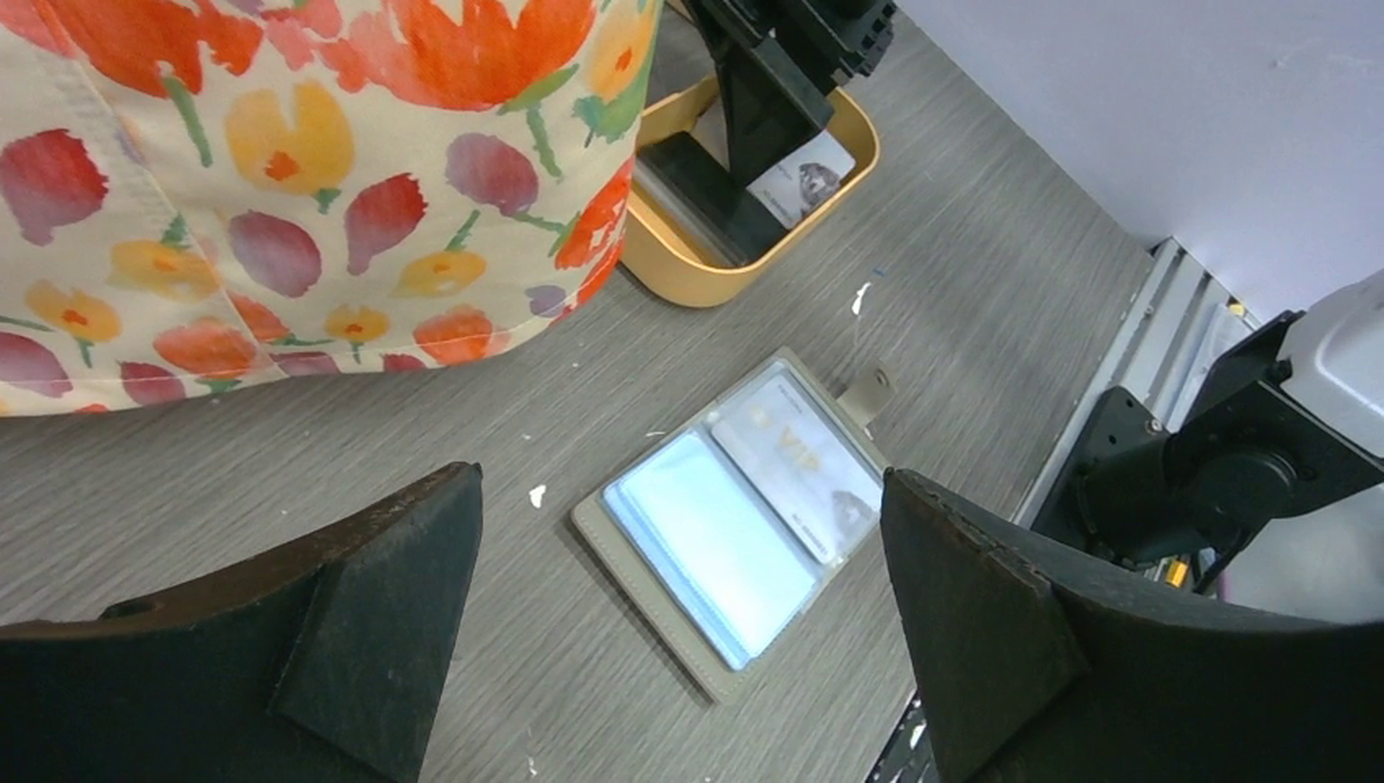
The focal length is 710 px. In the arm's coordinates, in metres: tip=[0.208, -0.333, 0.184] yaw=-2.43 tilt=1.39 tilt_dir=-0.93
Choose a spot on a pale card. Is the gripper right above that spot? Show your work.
Pale card: pixel (798, 465)
Going straight down, the gripper lands at: (535, 625)
Gap right in the image ≈ 0.119 m
Gap up in the image ≈ 0.084 m
Image right, in the arm's axes = (cos(yaw), sin(yaw)) = (cos(-2.43), sin(-2.43)) = (-0.757, -0.653)
Image up, in the arm's axes = (-sin(yaw), cos(yaw)) = (0.653, -0.757)
Move = gap right · image right + gap up · image up = 0.119 · (-0.757, -0.653) + 0.084 · (0.653, -0.757) = (-0.035, -0.141) m
Goal = tip + move = (0.208, -0.333) + (-0.035, -0.141) = (0.173, -0.474) m
Distance to move = √((-0.035)² + (-0.141)²) = 0.145 m
Lined up (within 0.02 m)? 0.145 ≥ 0.02, so no
